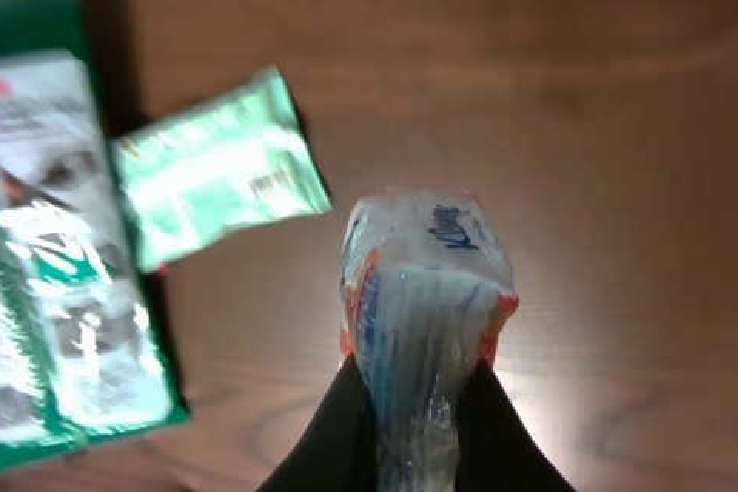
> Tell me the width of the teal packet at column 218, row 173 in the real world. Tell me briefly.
Around 3.1 inches, I'd say.
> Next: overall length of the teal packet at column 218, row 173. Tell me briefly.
I'd put the teal packet at column 218, row 173 at 4.7 inches.
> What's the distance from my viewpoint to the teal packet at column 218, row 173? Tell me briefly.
Its depth is about 11.8 inches.
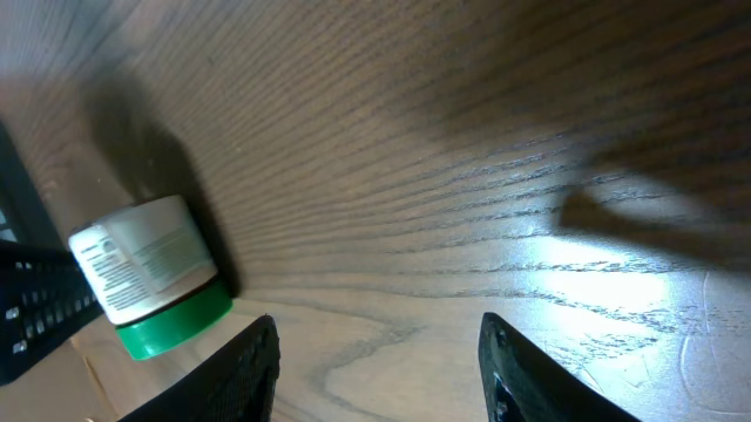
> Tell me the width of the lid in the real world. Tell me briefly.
Around 0.9 inches, I'd say.
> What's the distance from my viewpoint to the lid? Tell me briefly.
Its depth is about 8.7 inches.
